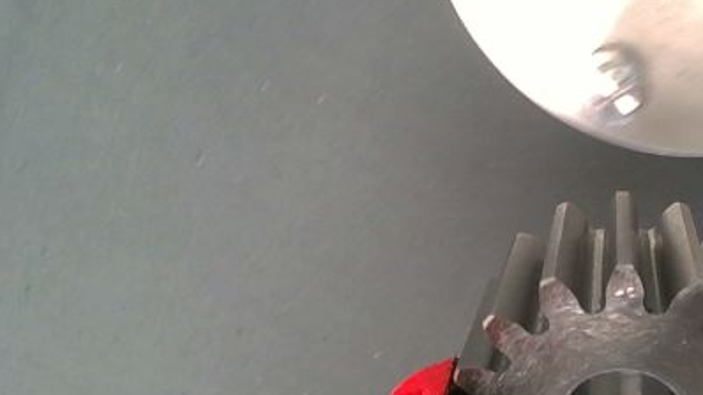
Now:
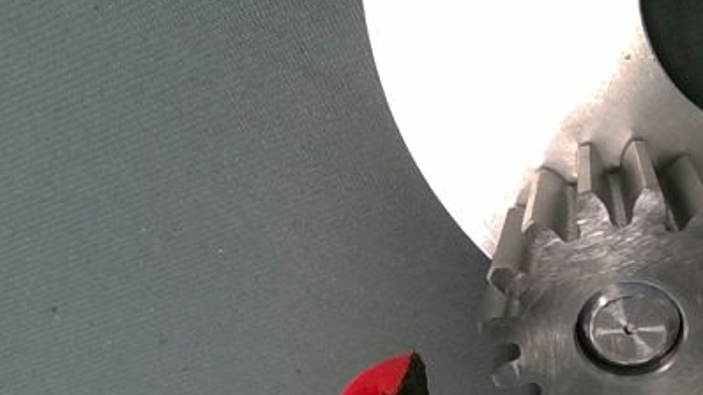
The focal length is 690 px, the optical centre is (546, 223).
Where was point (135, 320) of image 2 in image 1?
[255, 161]
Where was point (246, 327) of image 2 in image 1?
[339, 160]
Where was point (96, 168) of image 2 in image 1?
[227, 42]
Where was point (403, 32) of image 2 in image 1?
out of view
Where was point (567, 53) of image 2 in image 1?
out of view
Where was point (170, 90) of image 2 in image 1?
out of view
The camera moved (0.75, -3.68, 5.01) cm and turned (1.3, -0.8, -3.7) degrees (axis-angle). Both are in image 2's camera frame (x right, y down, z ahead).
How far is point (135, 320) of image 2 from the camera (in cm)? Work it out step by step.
Same point in image 1: (255, 161)
Lens distortion: small
Without the rotation = (255, 161) rotated by (-1.3, 0.8, 3.7) degrees = (271, 159)
Shift in y = 159 - 320 = -161 px
Pixels from centre = 159 - 223 = -64 px
Depth = (focal length × move down - pixels from centre × move ahead) / shift = (690 × (-3.68) - (-64) × 5.01) / (-161) = (-2539.2 - (-320.64)) / (-161) = -2218.56 / (-161) = 13.8 cm
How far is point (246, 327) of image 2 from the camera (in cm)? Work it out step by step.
Same point in image 1: (339, 160)
Lens distortion: small
Without the rotation = (339, 160) rotated by (-1.3, 0.8, 3.7) degrees = (354, 163)
Shift in y = 163 - 327 = -164 px
Pixels from centre = 163 - 223 = -60 px
Depth = (focal length × move down - pixels from centre × move ahead) / shift = (690 × (-3.68) - (-60) × 5.01) / (-164) = (-2539.2 - (-300.6)) / (-164) = -2238.6 / (-164) = 13.6 cm
